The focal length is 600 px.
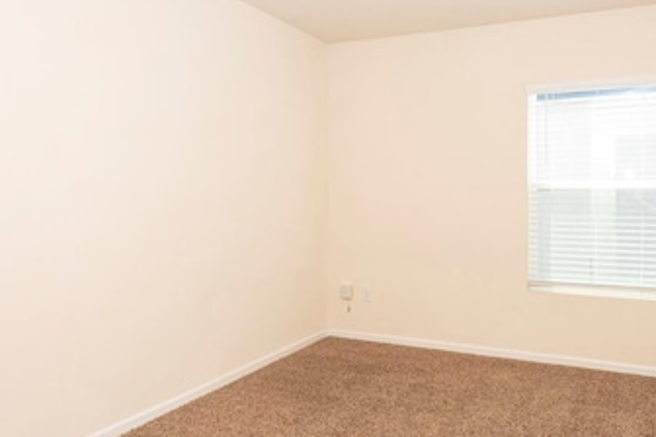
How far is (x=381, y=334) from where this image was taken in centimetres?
475

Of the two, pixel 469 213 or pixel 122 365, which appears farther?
pixel 469 213

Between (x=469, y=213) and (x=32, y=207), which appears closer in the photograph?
(x=32, y=207)

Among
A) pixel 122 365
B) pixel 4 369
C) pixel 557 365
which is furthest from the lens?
pixel 557 365

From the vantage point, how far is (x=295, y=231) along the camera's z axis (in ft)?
14.7

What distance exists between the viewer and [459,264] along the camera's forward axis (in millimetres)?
4439

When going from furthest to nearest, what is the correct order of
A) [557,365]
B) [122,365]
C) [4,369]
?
[557,365], [122,365], [4,369]

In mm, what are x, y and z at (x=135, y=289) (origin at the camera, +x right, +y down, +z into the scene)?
(-969, 362, 3106)

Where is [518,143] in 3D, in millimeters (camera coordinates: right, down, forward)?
(1348, -529, 4187)

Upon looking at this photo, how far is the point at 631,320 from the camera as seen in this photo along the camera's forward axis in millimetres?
3882

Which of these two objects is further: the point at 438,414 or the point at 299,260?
the point at 299,260

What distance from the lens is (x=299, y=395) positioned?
11.7ft

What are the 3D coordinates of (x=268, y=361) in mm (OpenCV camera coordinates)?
(-402, 988, 4168)

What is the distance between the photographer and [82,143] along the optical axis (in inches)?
110

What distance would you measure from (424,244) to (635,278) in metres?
1.47

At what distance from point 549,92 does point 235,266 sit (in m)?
2.44

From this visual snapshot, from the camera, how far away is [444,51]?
442cm

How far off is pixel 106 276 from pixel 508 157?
2.77 m

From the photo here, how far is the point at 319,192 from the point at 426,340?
143 centimetres

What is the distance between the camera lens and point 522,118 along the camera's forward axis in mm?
4171

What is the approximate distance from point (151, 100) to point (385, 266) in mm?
2288

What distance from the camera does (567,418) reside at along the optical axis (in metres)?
3.13

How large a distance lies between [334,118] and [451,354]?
6.75 feet
